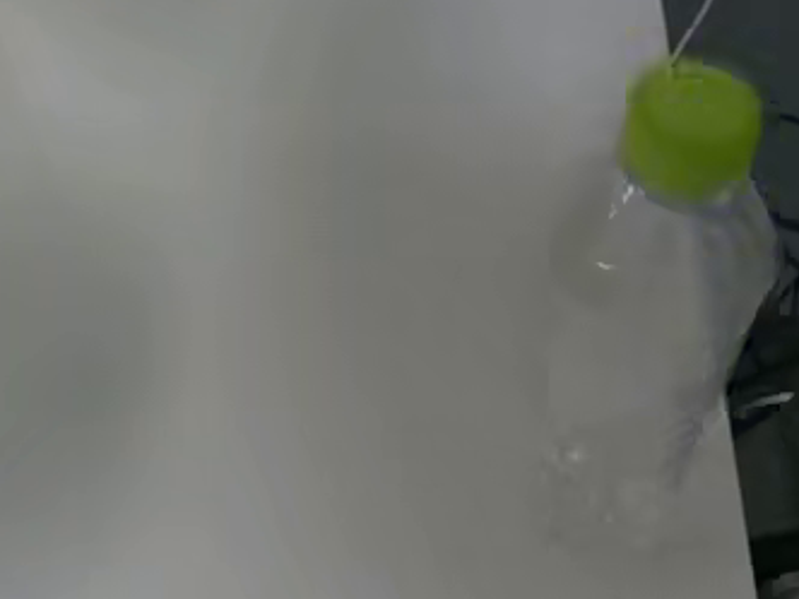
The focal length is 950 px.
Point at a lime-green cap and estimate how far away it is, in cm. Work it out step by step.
Pixel: (689, 131)
Edge pixels: (682, 201), (702, 60)
Apparent size = sqrt((702 - 682)**2 + (201 - 60)**2) = 142 px
Real size ~ 3.3 cm
Distance from the camera = focal length * real size / apparent size = 950 * 3.3 / 142 = 22.1 cm
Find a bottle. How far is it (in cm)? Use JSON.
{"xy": [655, 280], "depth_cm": 23.7}
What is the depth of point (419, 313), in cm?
43.7
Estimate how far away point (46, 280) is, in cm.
43.3
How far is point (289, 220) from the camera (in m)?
0.461
